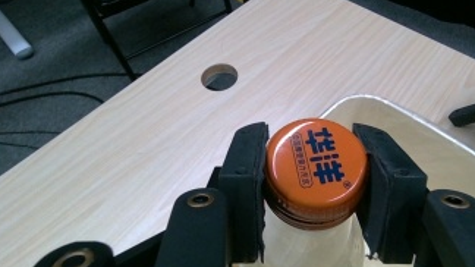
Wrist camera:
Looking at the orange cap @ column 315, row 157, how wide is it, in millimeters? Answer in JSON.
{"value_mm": 26}

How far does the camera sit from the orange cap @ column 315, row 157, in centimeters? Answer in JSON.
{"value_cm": 8.8}

